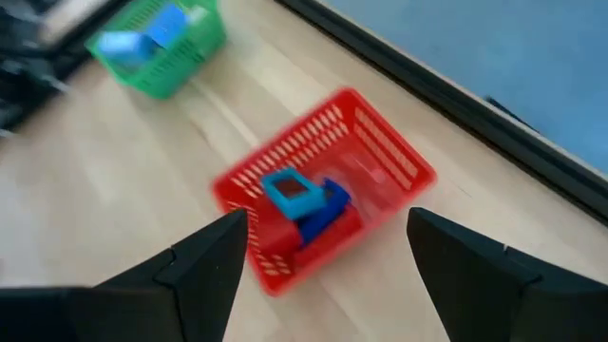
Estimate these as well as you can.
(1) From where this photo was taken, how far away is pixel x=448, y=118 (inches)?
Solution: About 11.5 inches.
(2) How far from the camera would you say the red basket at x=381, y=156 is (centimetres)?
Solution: About 28.0 centimetres.
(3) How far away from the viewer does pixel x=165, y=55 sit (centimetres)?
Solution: About 35.9 centimetres.
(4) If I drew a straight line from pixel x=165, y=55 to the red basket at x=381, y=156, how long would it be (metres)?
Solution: About 0.274 metres.
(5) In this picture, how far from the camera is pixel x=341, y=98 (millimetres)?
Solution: About 272 millimetres.
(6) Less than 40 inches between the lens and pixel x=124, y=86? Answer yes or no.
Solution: Yes.
